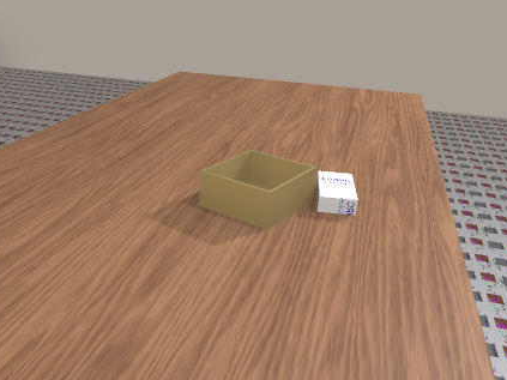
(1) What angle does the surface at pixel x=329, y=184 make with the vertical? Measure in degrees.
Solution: 90 degrees
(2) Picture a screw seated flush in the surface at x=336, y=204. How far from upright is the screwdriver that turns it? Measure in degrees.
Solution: 89 degrees
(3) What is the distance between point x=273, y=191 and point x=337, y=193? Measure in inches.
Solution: 3.4 inches
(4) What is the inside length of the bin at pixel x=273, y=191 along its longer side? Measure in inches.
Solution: 3.3 inches
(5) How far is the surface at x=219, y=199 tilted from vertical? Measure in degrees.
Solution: 0 degrees
